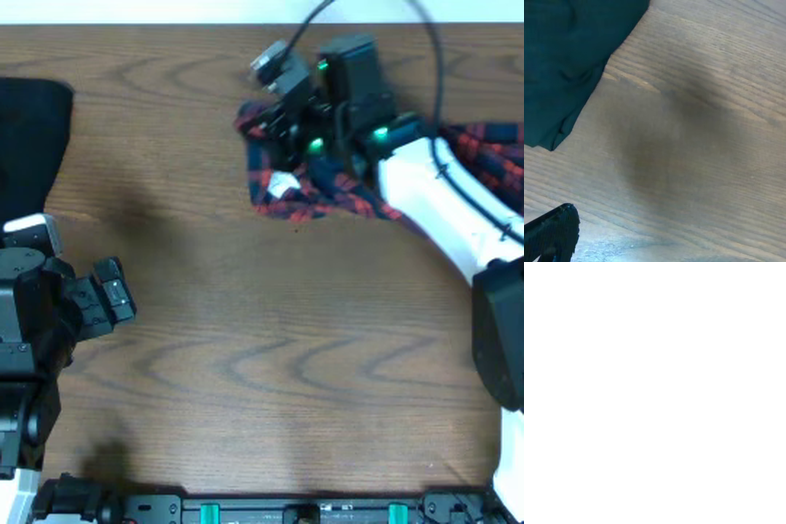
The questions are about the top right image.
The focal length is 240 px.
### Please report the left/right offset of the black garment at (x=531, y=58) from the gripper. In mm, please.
Maybe 178 mm to the left.

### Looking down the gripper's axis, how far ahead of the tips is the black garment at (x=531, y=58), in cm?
20.9 cm.

